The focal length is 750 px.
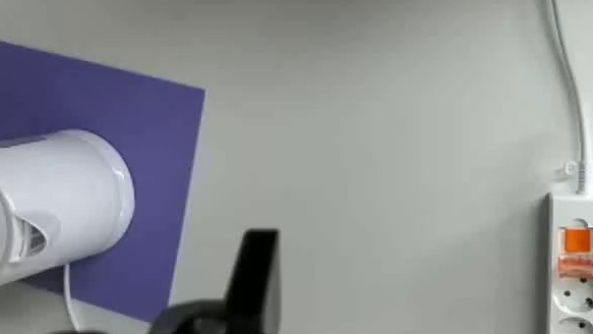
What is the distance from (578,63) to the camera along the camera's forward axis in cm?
65.6

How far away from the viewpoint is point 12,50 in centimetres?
82.3

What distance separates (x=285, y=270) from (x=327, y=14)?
259mm

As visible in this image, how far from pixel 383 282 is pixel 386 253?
0.099 ft

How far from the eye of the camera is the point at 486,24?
675 mm

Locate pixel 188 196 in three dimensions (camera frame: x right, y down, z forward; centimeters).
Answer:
(-11.1, 3.0, 78.5)

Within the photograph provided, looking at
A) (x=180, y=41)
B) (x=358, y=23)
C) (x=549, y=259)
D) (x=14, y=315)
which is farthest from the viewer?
(x=14, y=315)

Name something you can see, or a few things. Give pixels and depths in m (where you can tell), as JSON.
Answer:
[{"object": "white kettle", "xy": [36, 207], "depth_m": 0.657}, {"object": "purple mat", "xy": [163, 145], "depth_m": 0.786}, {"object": "white cable", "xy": [558, 35]}]

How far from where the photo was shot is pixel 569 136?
2.185ft

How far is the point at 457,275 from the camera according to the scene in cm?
71.2

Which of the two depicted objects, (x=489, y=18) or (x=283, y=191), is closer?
(x=489, y=18)

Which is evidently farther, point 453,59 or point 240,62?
point 240,62

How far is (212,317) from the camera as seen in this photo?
11.7 cm

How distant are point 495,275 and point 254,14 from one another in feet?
1.13

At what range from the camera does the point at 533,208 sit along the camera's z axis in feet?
2.24

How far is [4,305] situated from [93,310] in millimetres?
113

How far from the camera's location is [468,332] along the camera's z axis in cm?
71.5

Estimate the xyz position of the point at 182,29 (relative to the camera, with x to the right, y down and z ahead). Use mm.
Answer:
(-114, -139, 762)
